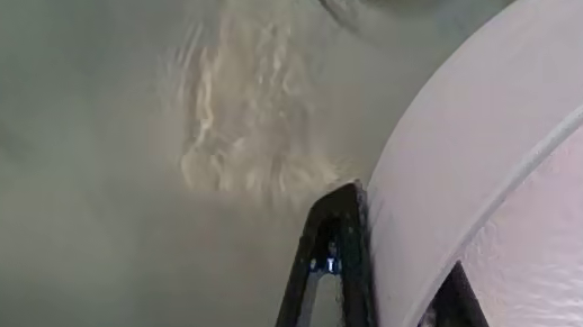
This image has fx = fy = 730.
Where along the depth axis is the spot at (14, 194), counting from the camera, in cm? Just the number.
=> 37.1
Where along the depth axis is the spot at (135, 187), counting from the camera, in cm? Just the number.
=> 38.8
Where along the depth axis is the spot at (186, 274), counting from the camera, in cm? Just the number.
=> 40.5
Where along the depth axis is the spot at (313, 43), counting from the camera, in cm? Just the number.
=> 39.7
Where along the depth axis is the spot at (459, 3), counting from the camera, in cm? Just the number.
=> 41.3
Where along the depth axis is the spot at (82, 19), counting from the camera, in cm? Just the number.
=> 36.3
